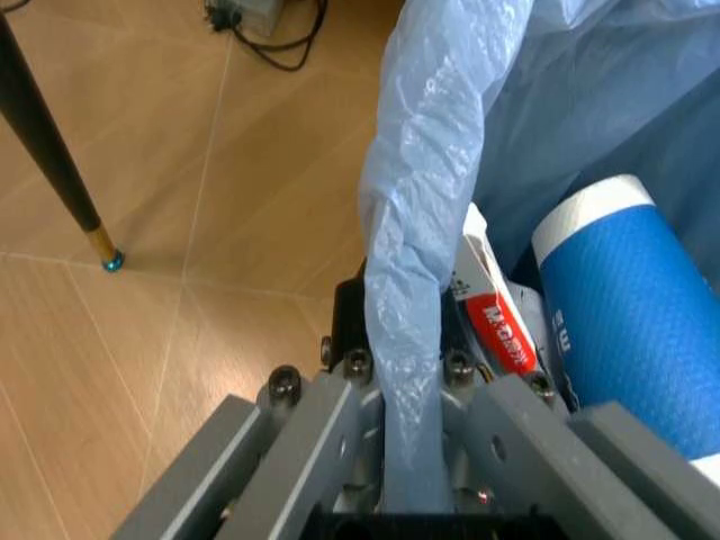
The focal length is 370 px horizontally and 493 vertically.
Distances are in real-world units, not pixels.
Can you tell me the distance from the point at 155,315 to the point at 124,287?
0.227 feet

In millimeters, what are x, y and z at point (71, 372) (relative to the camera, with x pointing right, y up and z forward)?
(-469, -122, 588)

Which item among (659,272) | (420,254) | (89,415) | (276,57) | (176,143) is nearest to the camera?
(420,254)

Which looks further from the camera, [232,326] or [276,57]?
[276,57]

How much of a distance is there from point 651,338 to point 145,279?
705mm

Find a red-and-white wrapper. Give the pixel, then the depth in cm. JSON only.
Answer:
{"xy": [494, 326], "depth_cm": 13.2}

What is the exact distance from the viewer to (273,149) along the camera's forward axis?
743 millimetres

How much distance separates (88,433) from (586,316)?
69.0 centimetres

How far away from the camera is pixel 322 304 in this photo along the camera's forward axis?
671mm

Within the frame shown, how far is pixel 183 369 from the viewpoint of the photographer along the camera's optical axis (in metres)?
0.613

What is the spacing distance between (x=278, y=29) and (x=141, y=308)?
1.746 ft

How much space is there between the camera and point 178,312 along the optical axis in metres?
0.638

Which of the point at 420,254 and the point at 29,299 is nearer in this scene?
the point at 420,254

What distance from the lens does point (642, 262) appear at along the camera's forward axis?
0.145 m

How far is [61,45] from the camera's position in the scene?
0.746 m

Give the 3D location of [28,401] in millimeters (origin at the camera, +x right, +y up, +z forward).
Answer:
(-521, -152, 570)

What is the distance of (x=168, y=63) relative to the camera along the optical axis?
765mm

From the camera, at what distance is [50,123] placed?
0.421 meters
